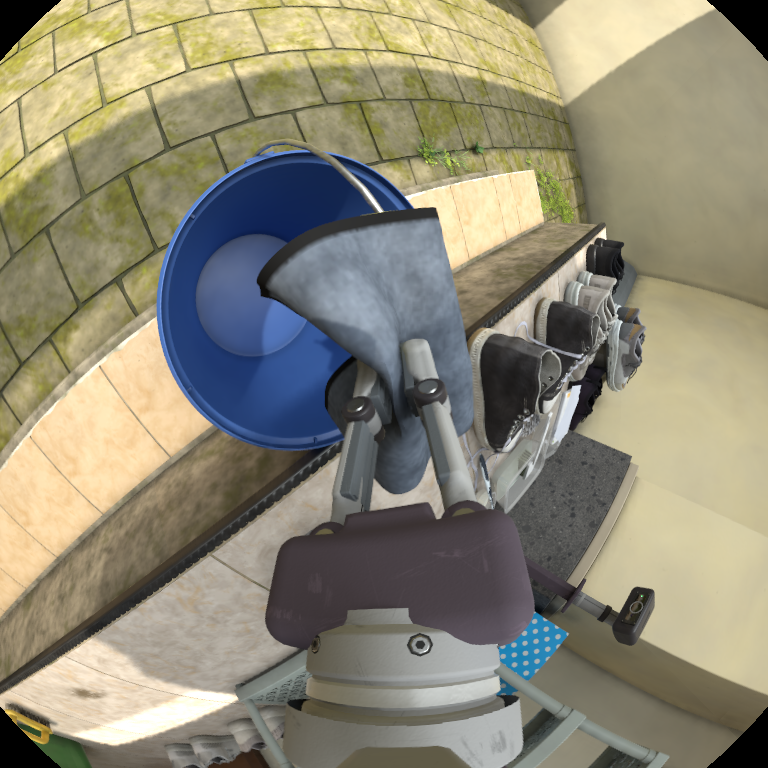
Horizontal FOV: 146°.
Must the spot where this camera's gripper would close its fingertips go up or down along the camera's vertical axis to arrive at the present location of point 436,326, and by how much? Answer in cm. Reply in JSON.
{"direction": "up", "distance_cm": 2.5}

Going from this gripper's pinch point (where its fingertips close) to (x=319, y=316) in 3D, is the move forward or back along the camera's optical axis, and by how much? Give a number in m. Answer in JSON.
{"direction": "back", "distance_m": 0.026}

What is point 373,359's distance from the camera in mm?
107

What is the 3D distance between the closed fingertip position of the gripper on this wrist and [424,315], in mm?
33

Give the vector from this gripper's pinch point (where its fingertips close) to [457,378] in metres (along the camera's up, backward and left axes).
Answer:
(0.001, -0.029, -0.034)

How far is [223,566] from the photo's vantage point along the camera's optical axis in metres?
0.284

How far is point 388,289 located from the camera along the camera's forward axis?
125 millimetres

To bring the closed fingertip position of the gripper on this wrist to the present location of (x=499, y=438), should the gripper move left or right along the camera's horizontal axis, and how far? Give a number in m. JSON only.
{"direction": "right", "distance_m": 0.186}

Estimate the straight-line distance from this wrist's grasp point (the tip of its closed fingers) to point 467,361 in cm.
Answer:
5.1

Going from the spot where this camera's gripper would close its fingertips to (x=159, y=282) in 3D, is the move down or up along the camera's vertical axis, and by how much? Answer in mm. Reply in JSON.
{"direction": "up", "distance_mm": 69}

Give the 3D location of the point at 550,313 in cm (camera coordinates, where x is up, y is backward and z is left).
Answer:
(13.6, -51.2, -32.1)

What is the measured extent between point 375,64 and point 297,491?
3.696 feet

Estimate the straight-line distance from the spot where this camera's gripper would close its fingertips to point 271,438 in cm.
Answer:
18.5

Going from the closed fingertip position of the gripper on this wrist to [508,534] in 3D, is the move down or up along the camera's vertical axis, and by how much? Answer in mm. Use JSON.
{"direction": "down", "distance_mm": 30}

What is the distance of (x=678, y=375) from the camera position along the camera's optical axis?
865mm

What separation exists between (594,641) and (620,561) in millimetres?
308

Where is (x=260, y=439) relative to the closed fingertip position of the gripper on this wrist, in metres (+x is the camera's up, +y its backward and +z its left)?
(-0.054, -0.130, 0.119)

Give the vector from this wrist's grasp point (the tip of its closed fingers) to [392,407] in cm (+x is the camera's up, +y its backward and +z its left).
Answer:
(-1.2, 1.1, 0.2)

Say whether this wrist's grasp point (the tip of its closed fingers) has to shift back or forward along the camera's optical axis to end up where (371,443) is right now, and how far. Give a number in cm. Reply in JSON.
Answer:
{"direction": "back", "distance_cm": 2.7}

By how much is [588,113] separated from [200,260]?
249.1cm
